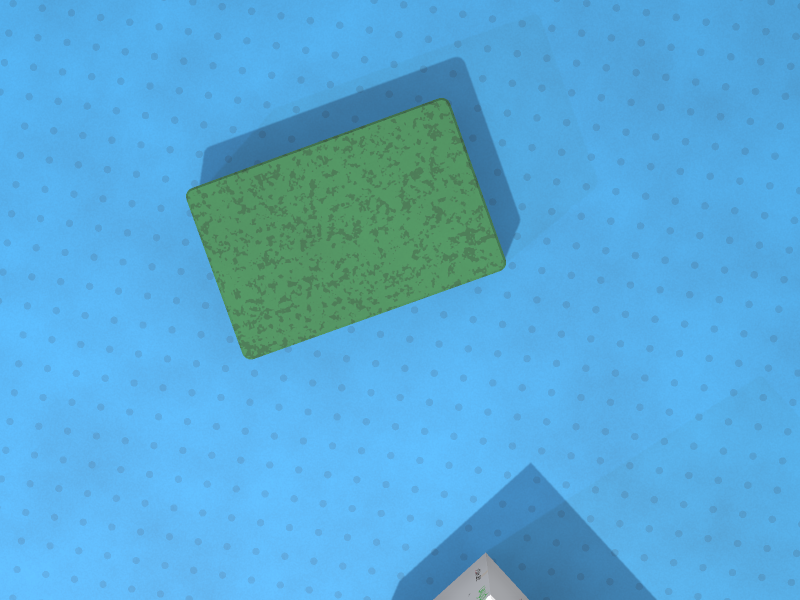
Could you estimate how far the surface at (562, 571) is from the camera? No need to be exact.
60 cm
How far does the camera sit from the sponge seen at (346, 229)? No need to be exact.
57 cm
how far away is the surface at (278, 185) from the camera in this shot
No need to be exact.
57 cm
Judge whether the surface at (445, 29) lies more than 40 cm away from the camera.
Yes
